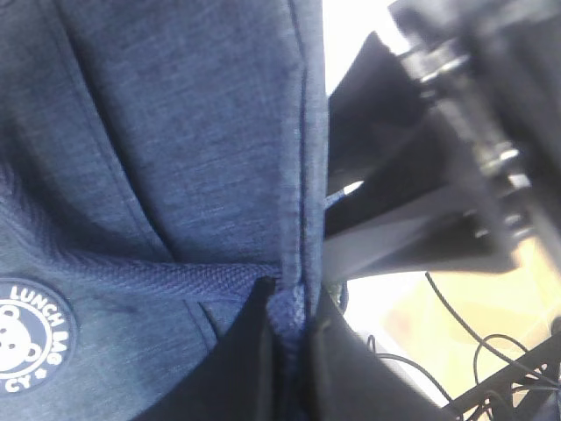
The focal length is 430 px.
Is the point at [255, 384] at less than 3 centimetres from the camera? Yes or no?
No
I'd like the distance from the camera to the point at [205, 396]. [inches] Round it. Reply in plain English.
The camera sees the point at [205, 396] at a depth of 3 inches.
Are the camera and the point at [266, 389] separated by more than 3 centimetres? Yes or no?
Yes
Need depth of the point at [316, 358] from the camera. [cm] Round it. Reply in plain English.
The range from the camera to the point at [316, 358] is 8 centimetres.
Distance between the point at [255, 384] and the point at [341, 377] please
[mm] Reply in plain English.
In the real scene, the point at [255, 384] and the point at [341, 377] are separated by 14 millimetres, point to point.
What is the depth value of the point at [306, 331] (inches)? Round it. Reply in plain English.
From where the picture was taken, the point at [306, 331] is about 4 inches away.
